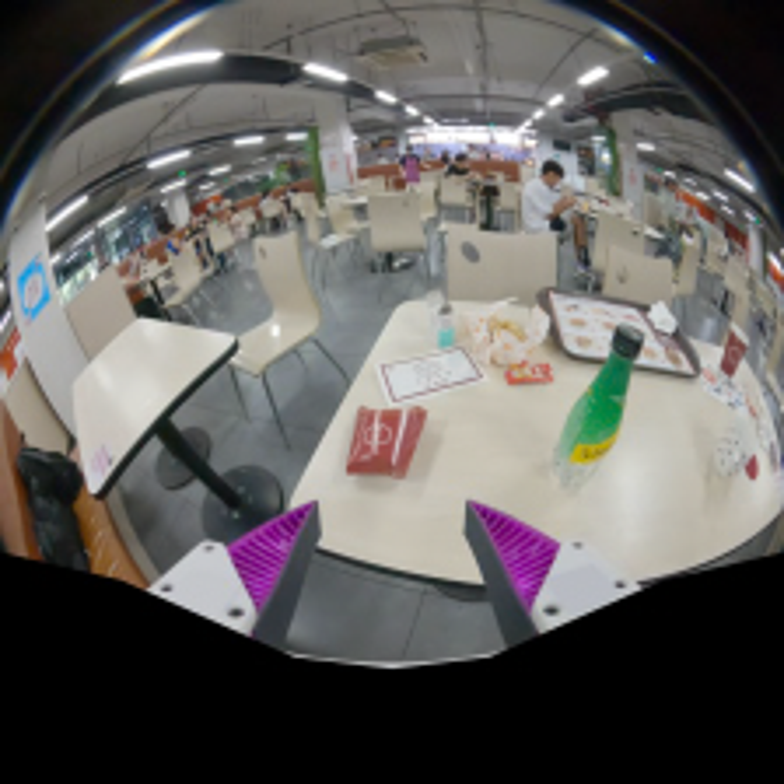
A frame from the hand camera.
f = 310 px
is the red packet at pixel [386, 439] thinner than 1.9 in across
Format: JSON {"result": false}
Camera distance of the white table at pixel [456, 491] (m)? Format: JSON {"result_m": 0.35}
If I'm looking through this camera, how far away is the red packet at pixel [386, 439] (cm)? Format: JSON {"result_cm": 38}
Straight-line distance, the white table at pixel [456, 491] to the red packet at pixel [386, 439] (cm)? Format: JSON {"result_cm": 11}
